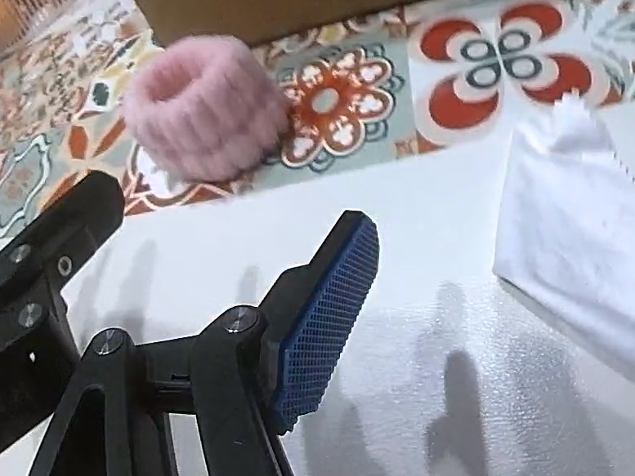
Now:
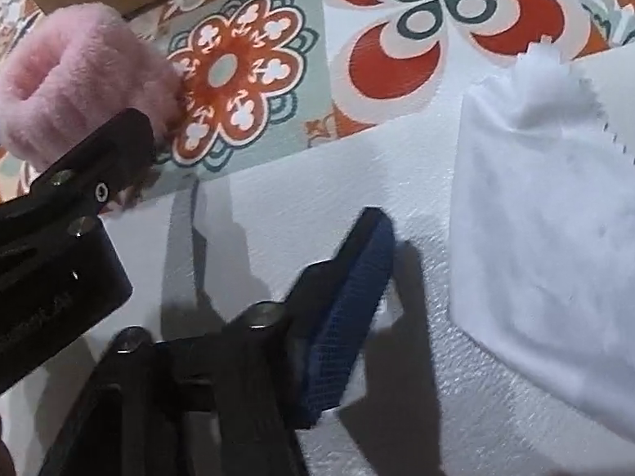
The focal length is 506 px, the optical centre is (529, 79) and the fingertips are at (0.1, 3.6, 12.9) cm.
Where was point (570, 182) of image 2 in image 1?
[585, 190]
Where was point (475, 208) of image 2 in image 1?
[517, 203]
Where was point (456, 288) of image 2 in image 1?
[500, 251]
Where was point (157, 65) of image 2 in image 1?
[275, 90]
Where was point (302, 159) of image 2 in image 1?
[391, 168]
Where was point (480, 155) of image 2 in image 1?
[523, 168]
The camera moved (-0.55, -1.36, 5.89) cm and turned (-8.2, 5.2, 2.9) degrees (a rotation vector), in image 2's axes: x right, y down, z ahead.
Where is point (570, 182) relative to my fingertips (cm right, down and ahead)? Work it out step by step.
Same point in image 1: (585, 190)
Lens distortion: small
With the camera's turn undone = (585, 190) rotated by (8.2, -5.2, -2.9) degrees = (542, 114)
Disparity in y = 114 − 182 = -68 px
Pixels from centre = 114 − 79 = 35 px
Depth = (focal length × move down − pixels from centre × move ahead) / disparity = (506 × (-1.36) − 35 × 5.89) / (-68) = (-688.16 − 206.15) / (-68) = -894.31 / (-68) = 13.2 cm
Right of the camera = (x − centre x) × depth / focal length = (570 − 529) × 13.2 / 506 = 1.1 cm
Down from the camera = (y − centre y) × depth / focal length = (182 − 79) × 13.2 / 506 = 2.7 cm
Offset = (right, down, depth) − fingertips = (1.1, 2.7, 13.2) − (0.1, 3.6, 12.9) = (1.0, -0.9, 0.3) cm
Would closing now pinch that exact spot? yes
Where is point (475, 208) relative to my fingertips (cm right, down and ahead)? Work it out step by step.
Same point in image 1: (517, 203)
Lens distortion: small
With the camera's turn undone = (517, 203) rotated by (8.2, -5.2, -2.9) degrees = (476, 130)
Disparity in y = 130 − 208 = -78 px
Pixels from centre = 130 − 79 = 51 px
Depth = (focal length × move down − pixels from centre × move ahead) / disparity = (506 × (-1.36) − 51 × 5.89) / (-78) = (-688.16 − 300.39) / (-78) = -988.55 / (-78) = 12.7 cm
Right of the camera = (x − centre x) × depth / focal length = (475 − 529) × 12.7 / 506 = -1.4 cm
Down from the camera = (y − centre y) × depth / focal length = (208 − 79) × 12.7 / 506 = 3.2 cm
Offset = (right, down, depth) − fingertips = (-1.4, 3.2, 12.7) − (0.1, 3.6, 12.9) = (-1.5, -0.4, -0.2) cm
Would closing now pinch that exact spot? yes
